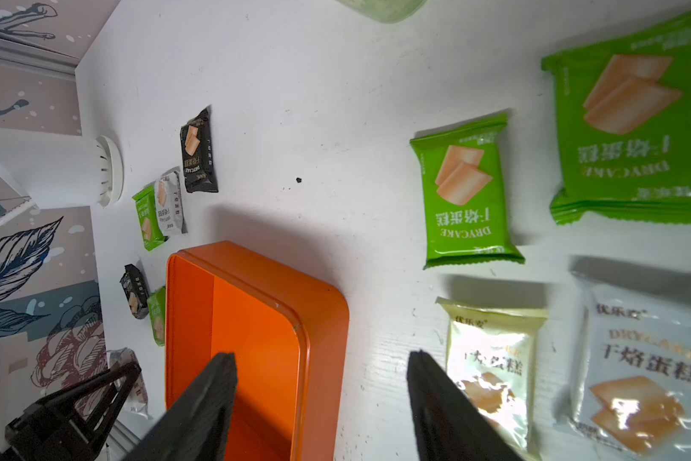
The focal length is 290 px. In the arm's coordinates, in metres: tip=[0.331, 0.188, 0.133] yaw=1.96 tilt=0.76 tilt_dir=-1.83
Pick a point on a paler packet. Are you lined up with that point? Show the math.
Paler packet: pixel (647, 374)
Spot straight below the gripper: (429, 278)
Offset right in the image ≈ 0.098 m
Offset up in the image ≈ -0.021 m
Image right, in the arm's axes = (cos(yaw), sin(yaw)) = (cos(1.96), sin(1.96)) = (-0.379, 0.925)
Image up, in the arm's axes = (-sin(yaw), cos(yaw)) = (-0.925, -0.379)
Move = offset right × image right + offset up × image up = 0.098 × (-0.379, 0.925) + (-0.021) × (-0.925, -0.379) = (-0.018, 0.099) m
Goal = tip + move = (0.331, 0.188) + (-0.018, 0.099) = (0.313, 0.287) m
Length of the move = √((-0.018)² + 0.099²) = 0.101 m
Lined up (within 0.02 m)? 0.101 ≥ 0.02, so no
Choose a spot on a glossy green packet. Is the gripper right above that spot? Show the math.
Glossy green packet: pixel (628, 82)
Spot straight below the gripper: (429, 278)
Offset right in the image ≈ 0.086 m
Offset up in the image ≈ 0.100 m
Image right, in the arm's axes = (cos(yaw), sin(yaw)) = (cos(1.96), sin(1.96)) = (-0.379, 0.925)
Image up, in the arm's axes = (-sin(yaw), cos(yaw)) = (-0.925, -0.379)
Move = offset right × image right + offset up × image up = 0.086 × (-0.379, 0.925) + 0.100 × (-0.925, -0.379) = (-0.125, 0.042) m
Goal = tip + move = (0.331, 0.188) + (-0.125, 0.042) = (0.206, 0.230) m
Length of the move = √((-0.125)² + 0.042²) = 0.132 m
Lined up (within 0.02 m)? 0.132 ≥ 0.02, so no
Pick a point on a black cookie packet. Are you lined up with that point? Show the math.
Black cookie packet: pixel (197, 146)
Spot straight below the gripper: (429, 278)
Offset right in the image ≈ -0.255 m
Offset up in the image ≈ 0.101 m
Image right, in the arm's axes = (cos(yaw), sin(yaw)) = (cos(1.96), sin(1.96)) = (-0.379, 0.925)
Image up, in the arm's axes = (-sin(yaw), cos(yaw)) = (-0.925, -0.379)
Move = offset right × image right + offset up × image up = -0.255 × (-0.379, 0.925) + 0.101 × (-0.925, -0.379) = (0.003, -0.274) m
Goal = tip + move = (0.331, 0.188) + (0.003, -0.274) = (0.334, -0.086) m
Length of the move = √(0.003² + (-0.274)²) = 0.274 m
Lined up (within 0.02 m)? 0.274 ≥ 0.02, so no
